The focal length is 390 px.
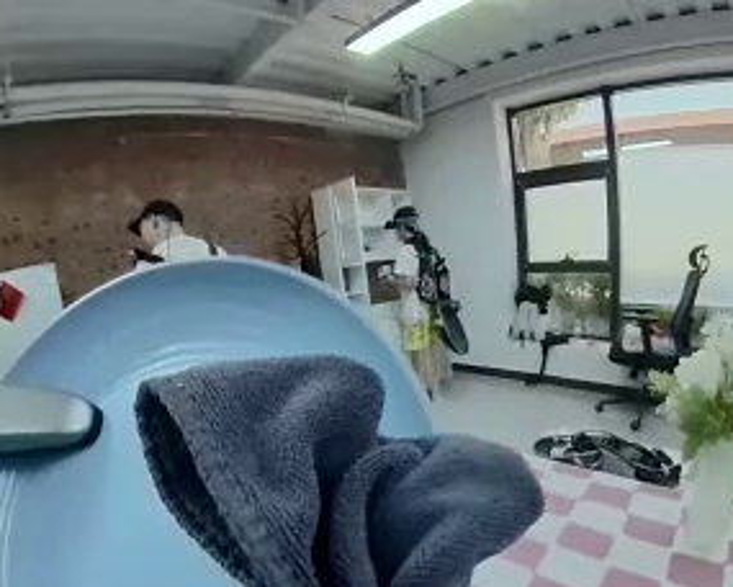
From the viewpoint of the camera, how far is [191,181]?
2.924 metres

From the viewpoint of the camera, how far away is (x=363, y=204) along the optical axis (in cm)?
364.8

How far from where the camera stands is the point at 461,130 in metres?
3.884

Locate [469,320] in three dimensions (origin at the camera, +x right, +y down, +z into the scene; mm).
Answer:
(1069, 257, 4003)

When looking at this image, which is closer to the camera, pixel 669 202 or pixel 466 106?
pixel 669 202

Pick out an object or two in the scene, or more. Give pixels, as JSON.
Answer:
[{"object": "cloth", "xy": [340, 498]}]

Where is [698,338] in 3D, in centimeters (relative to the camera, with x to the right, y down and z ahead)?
(262.2, 20.6, 253.1)

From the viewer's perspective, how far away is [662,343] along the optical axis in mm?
2190

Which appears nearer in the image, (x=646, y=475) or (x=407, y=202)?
(x=646, y=475)

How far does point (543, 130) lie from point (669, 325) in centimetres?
213.2

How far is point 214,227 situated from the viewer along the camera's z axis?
9.912 ft

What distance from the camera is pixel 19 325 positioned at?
1.601m

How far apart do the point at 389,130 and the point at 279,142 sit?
1.136 metres

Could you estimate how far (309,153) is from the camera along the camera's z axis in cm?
363.3

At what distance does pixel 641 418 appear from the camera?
2.337 m

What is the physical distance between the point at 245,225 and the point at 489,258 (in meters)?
2.269

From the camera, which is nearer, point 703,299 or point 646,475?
point 646,475

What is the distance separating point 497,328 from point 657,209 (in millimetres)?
1793
